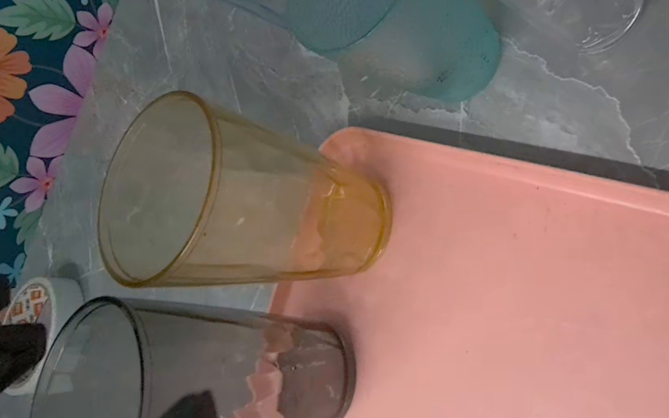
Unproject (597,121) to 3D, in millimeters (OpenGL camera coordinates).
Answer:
(143, 43, -276)

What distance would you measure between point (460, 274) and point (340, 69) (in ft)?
0.59

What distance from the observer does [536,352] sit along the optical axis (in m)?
0.28

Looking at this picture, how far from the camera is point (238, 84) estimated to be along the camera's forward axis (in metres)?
0.50

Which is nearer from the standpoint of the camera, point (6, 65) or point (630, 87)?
point (630, 87)

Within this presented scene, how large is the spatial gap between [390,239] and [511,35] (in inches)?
5.60

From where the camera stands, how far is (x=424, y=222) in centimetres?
34.0

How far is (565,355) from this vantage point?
27.2 centimetres

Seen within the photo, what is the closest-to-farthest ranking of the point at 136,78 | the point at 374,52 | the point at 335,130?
the point at 374,52 < the point at 335,130 < the point at 136,78

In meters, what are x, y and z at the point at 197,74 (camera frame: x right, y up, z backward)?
(-0.121, 0.118, -0.536)

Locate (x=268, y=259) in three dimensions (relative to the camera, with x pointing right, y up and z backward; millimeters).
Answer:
(-29, -21, -291)

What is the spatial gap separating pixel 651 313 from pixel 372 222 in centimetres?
16.3

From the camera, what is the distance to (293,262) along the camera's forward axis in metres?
0.31

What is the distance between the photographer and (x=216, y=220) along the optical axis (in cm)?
25.5

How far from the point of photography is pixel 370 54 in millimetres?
255

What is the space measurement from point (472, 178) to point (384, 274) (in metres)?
0.08

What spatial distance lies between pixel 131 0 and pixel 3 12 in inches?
5.32

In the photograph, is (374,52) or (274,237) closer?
(374,52)

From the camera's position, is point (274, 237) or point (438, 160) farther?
point (438, 160)

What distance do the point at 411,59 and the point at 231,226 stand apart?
0.363ft

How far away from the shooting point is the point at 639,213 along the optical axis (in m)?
0.25

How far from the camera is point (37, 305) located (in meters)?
0.62

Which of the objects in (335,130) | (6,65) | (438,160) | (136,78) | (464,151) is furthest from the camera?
(6,65)
